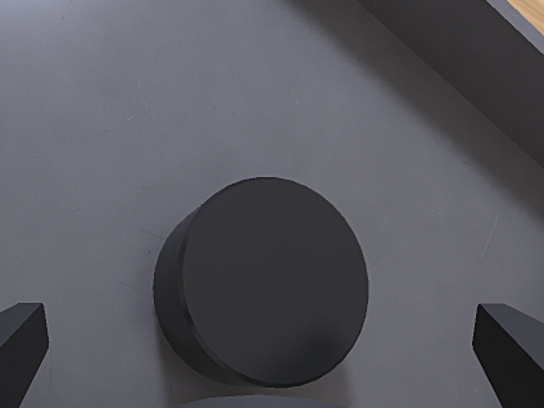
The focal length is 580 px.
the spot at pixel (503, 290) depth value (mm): 227
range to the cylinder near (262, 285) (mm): 155
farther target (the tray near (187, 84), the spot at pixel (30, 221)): tray near (187, 84)
